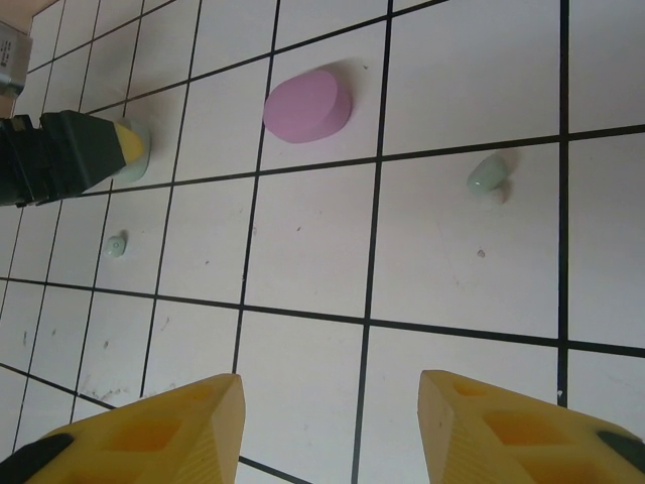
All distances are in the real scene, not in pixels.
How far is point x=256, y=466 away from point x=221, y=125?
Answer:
25.9cm
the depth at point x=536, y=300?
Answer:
19.0cm
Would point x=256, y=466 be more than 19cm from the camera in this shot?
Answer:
Yes
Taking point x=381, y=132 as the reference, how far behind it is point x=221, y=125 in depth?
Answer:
8.2cm
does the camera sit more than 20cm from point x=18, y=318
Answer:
Yes
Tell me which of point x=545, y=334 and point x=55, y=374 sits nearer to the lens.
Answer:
Point x=545, y=334
